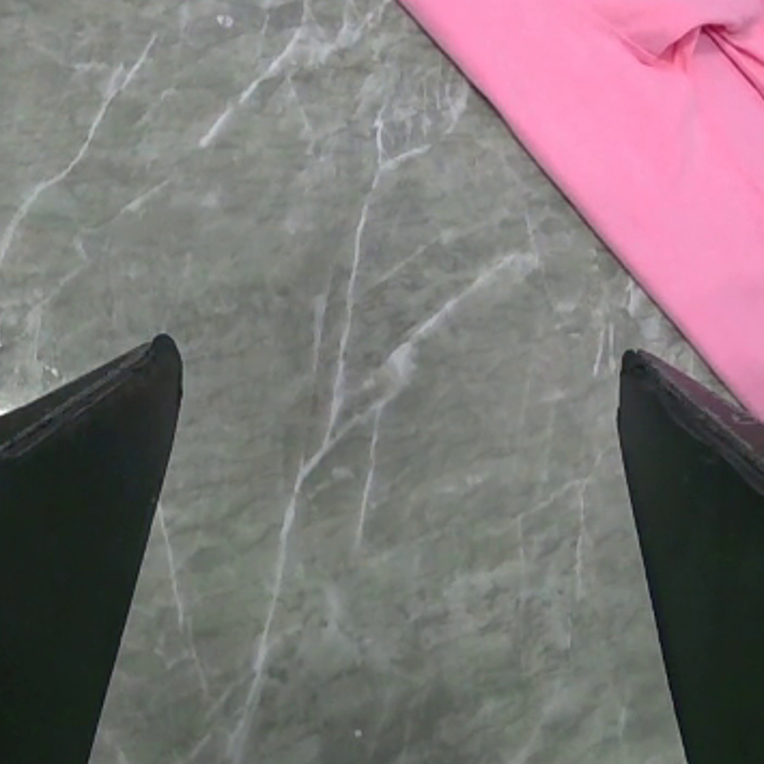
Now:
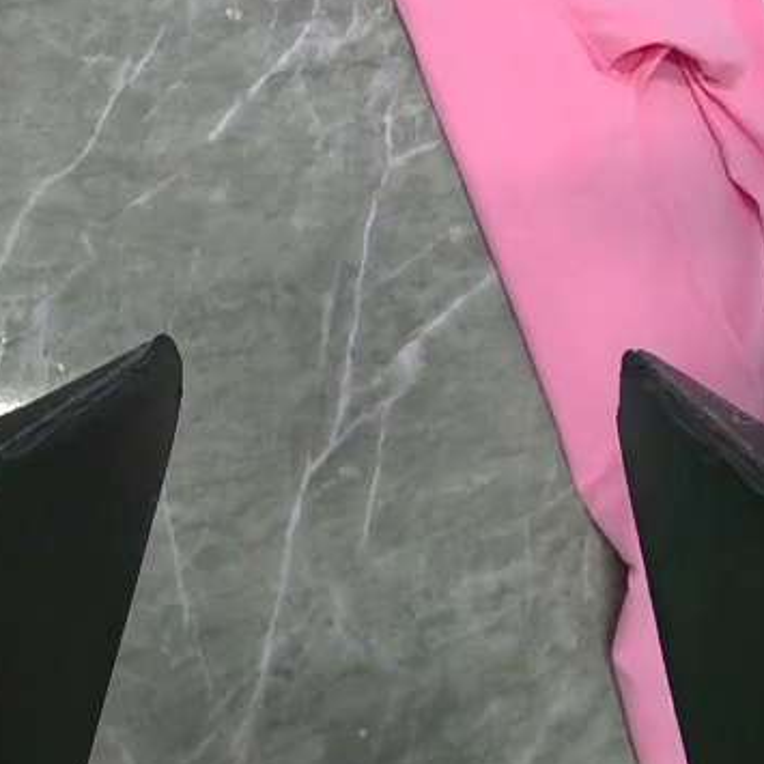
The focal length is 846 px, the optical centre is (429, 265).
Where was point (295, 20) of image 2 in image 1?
[286, 26]
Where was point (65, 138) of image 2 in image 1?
[58, 145]
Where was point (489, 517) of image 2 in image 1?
[482, 517]
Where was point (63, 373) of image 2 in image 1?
[57, 377]
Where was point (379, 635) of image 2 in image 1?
[374, 636]
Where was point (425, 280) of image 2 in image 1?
[416, 283]
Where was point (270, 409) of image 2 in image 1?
[263, 412]
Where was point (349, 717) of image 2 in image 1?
[344, 718]
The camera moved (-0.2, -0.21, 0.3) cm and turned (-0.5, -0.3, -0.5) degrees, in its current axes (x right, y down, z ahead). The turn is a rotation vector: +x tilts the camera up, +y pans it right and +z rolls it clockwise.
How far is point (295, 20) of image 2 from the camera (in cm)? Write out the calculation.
Same point in image 1: (286, 26)
Lens distortion: small
Without the rotation = (286, 26) rotated by (0.5, 0.3, 0.5) degrees = (292, 17)
Parallax in x = 292 − 295 = -3 px, too small to triangulate
Estimated depth ≈ 40.4 cm
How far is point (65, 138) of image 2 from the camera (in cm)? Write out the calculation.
Same point in image 1: (58, 145)
Lens distortion: small
Without the rotation = (58, 145) rotated by (0.5, 0.3, 0.5) degrees = (64, 135)
Parallax in y = 135 − 138 = -3 px, too small to triangulate
Estimated depth ≈ 34.8 cm
